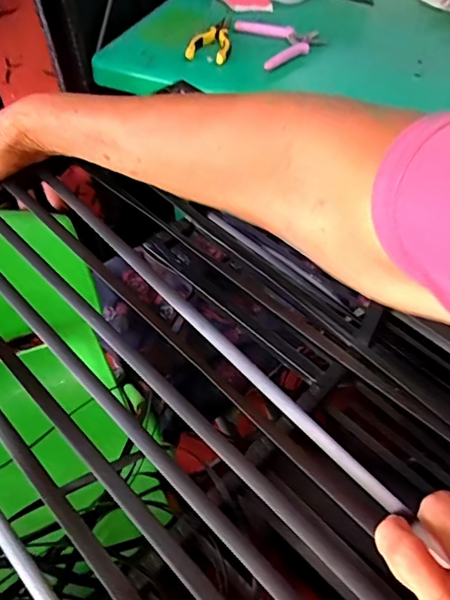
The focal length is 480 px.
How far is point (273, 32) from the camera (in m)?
0.76
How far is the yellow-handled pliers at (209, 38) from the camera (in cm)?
77.6
